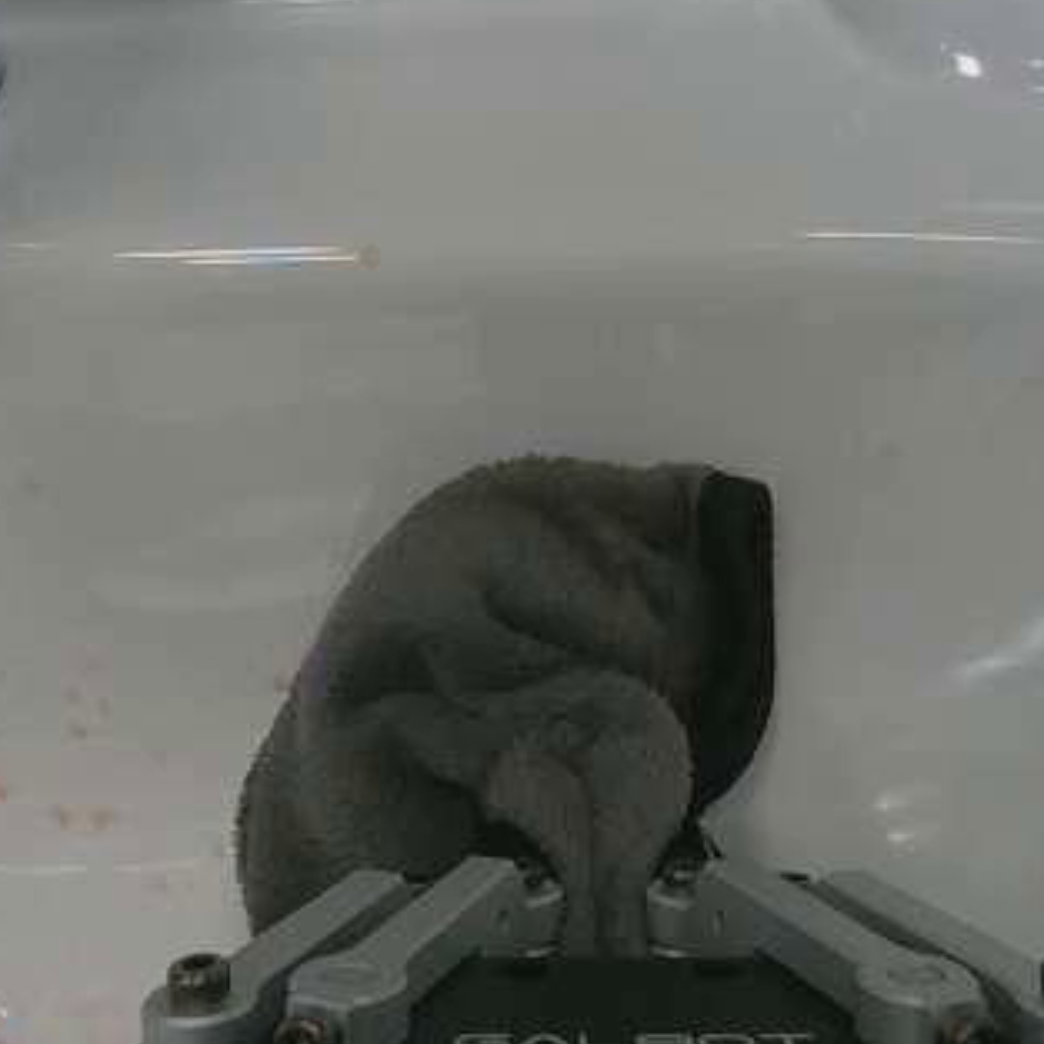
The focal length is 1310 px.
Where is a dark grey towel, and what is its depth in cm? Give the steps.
Position in the image: (535, 672)
Endpoints: (295, 682), (764, 720)
Apparent span = √((764 − 295)² + (720 − 682)²) = 471 px
Actual span ≈ 7.6 cm
Distance from the camera = focal length × actual span / apparent span = 1310 × 7.6 / 471 = 21.1 cm
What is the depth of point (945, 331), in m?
0.18
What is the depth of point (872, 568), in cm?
20.4
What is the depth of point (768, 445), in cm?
19.5
